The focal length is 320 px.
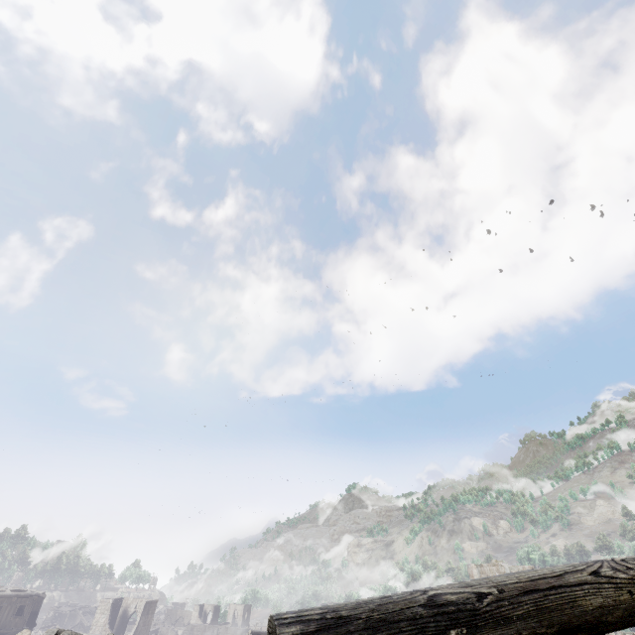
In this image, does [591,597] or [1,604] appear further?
[1,604]

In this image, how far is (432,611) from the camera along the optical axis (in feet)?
7.26

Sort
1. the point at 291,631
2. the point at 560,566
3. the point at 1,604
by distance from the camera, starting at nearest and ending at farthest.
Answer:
the point at 291,631 < the point at 560,566 < the point at 1,604

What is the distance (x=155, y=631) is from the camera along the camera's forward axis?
210 ft

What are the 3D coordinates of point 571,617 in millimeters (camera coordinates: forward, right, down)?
(2436, 1952, 2302)

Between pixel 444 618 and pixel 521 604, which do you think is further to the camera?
pixel 521 604

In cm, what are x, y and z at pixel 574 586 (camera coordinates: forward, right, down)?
(261, 212, 222)

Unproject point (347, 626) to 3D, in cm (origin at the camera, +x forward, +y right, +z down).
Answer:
(203, 19, 198)

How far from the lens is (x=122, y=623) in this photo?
48781mm

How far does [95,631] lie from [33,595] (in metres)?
12.7

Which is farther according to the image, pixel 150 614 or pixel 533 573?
pixel 150 614

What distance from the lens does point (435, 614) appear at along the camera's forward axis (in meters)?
2.20

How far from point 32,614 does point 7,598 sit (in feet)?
17.9

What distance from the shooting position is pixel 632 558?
120 inches

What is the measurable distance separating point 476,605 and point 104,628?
66.7 m

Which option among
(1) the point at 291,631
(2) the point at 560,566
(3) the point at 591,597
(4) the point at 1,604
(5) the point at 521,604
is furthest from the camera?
(4) the point at 1,604

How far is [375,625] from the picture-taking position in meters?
2.07

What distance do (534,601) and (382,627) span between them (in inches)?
51.1

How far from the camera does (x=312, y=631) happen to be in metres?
1.97

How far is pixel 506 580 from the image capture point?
2564 millimetres

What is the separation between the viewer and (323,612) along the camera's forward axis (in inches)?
82.7

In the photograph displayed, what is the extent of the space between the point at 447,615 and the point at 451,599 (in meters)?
0.13

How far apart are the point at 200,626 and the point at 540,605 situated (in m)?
102
